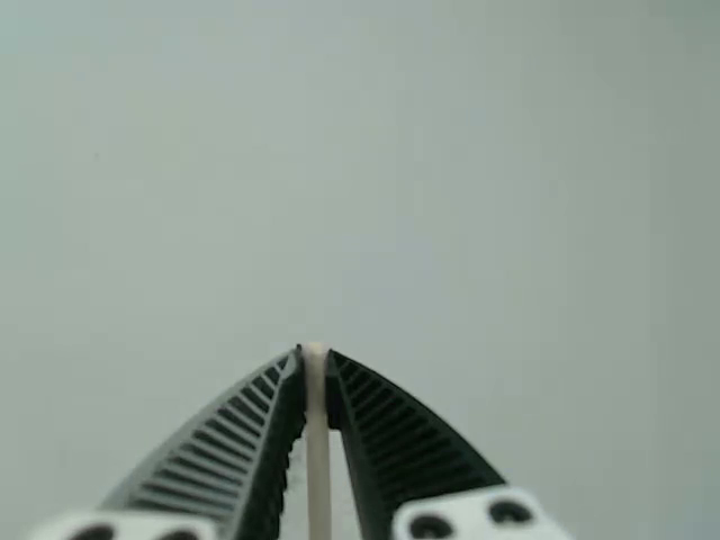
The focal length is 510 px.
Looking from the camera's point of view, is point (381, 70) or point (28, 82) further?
point (381, 70)

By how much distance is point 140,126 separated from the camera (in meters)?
0.38

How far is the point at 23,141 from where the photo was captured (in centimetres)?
35.6

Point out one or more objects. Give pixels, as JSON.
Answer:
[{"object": "pale wooden chopstick", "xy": [318, 460]}]

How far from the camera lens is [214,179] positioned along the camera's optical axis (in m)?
0.39

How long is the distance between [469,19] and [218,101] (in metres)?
0.23

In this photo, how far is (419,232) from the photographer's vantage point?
0.42 metres

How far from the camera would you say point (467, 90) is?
43.7 centimetres

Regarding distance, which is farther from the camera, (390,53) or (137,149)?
(390,53)

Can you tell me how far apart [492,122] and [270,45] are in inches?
7.69

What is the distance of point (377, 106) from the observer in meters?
0.42

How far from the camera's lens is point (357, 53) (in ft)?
1.37

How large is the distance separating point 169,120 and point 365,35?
17.3 centimetres

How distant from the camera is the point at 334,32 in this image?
41.5 centimetres

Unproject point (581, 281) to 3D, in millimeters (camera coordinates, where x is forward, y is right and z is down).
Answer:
(451, 197, 9)

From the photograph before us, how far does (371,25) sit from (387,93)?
0.06 meters

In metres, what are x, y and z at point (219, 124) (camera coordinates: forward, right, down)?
(0.393, -0.107, -0.114)
